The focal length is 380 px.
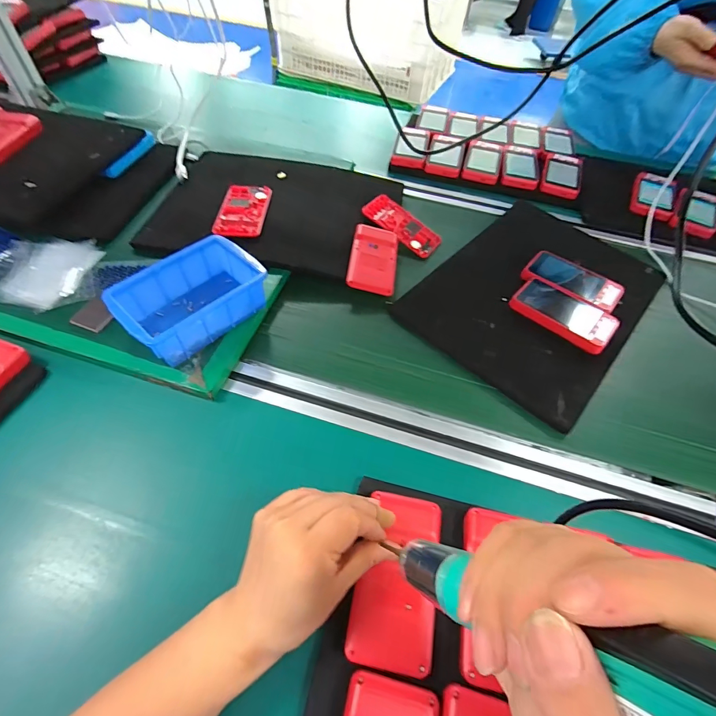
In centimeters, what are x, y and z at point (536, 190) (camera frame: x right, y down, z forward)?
(32.3, -30.4, 68.5)

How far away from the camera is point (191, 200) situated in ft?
1.90

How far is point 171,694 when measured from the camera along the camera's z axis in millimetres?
215

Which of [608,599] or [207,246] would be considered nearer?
[608,599]

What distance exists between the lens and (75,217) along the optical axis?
51.9cm

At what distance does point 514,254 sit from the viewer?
1.862ft

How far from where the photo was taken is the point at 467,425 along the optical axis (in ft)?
1.37

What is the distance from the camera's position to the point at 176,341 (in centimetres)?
38.6

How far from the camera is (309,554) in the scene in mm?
226

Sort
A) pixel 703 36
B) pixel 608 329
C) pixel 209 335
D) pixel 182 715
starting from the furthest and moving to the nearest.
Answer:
pixel 703 36
pixel 608 329
pixel 209 335
pixel 182 715

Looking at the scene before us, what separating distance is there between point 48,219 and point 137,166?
0.578 feet

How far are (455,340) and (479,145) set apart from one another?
1.632 ft

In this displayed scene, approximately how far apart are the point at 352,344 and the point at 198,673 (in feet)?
1.13

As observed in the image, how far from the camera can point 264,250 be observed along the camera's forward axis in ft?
1.72

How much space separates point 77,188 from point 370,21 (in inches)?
54.27

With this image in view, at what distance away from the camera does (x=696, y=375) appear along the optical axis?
2.000 ft

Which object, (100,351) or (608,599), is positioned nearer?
(608,599)

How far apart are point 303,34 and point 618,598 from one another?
1998 millimetres

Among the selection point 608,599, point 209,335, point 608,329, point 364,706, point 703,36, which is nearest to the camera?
point 608,599

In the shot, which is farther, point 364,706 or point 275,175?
point 275,175

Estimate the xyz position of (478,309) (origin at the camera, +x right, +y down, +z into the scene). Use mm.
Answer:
(160, -64, 501)

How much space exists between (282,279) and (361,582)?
0.36 m

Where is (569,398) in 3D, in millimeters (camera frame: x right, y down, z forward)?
(238, 45, 426)
